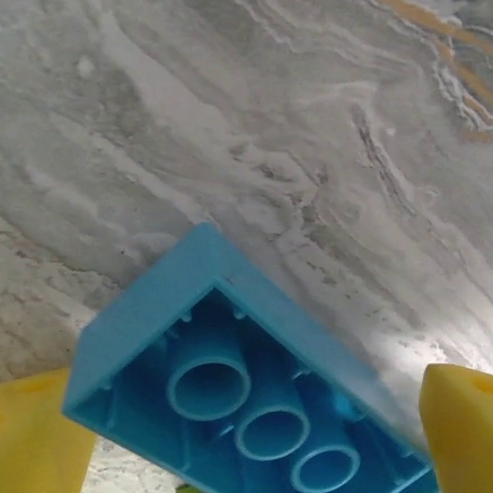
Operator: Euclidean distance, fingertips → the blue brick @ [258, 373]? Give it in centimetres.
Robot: 1.9cm
